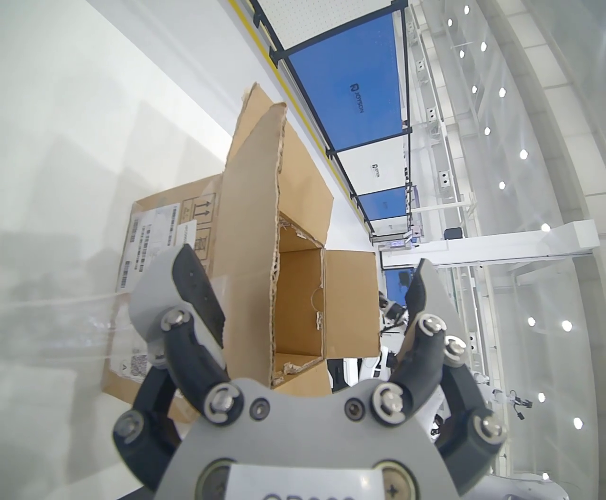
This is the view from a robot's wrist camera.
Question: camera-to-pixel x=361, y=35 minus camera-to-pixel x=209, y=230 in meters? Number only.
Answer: 1.57

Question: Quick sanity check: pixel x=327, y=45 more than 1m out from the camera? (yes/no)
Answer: Yes

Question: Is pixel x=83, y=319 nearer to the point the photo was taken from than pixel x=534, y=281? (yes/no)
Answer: Yes

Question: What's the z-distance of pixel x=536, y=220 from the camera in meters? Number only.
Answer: 5.42

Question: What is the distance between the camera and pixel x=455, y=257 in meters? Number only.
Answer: 6.21

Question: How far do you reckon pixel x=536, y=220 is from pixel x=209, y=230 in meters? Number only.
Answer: 7.90

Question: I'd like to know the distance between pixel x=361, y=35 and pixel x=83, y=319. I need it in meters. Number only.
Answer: 2.53

